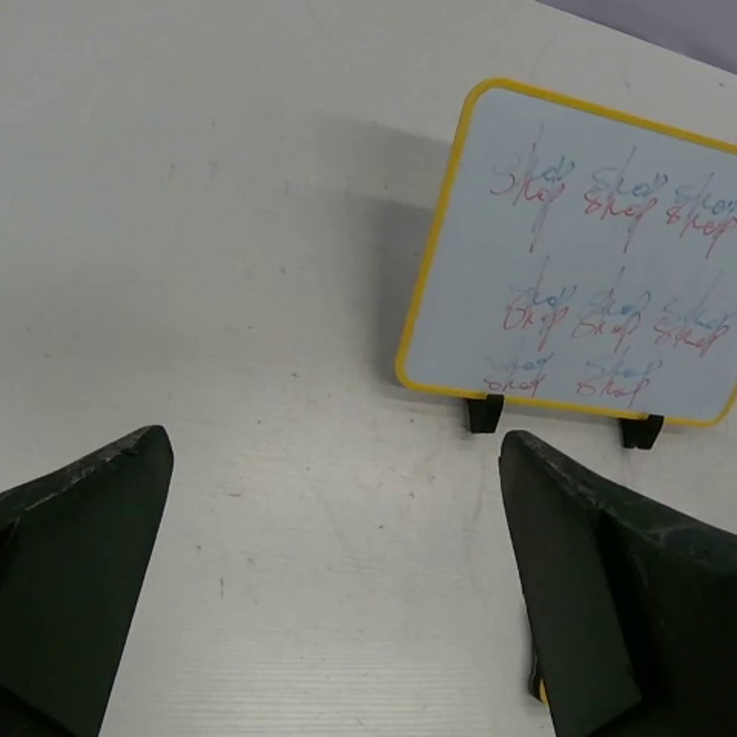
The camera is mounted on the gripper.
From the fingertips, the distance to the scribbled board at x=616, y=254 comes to 35.0 centimetres.
